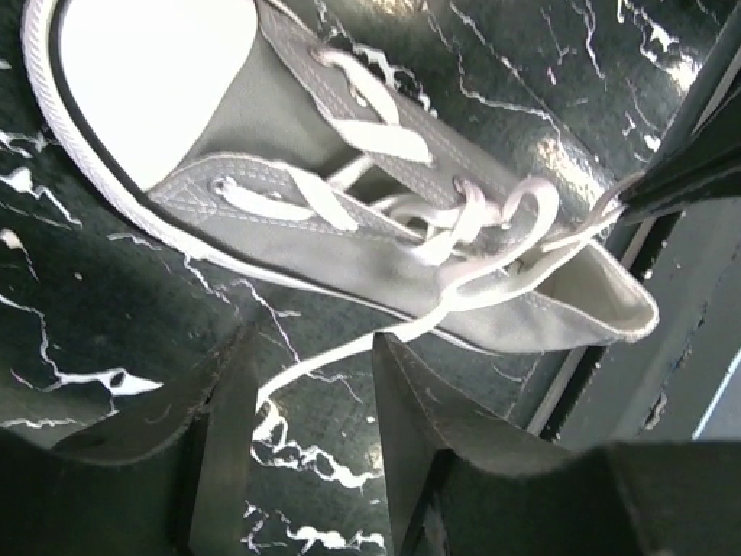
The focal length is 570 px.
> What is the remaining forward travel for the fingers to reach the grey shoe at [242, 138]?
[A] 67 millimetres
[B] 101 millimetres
[A]
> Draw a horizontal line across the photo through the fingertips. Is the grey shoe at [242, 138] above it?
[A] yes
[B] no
[A]
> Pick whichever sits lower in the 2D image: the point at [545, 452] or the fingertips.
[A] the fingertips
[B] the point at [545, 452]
[B]
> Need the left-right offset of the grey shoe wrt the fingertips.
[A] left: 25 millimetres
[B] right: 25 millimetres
[A]
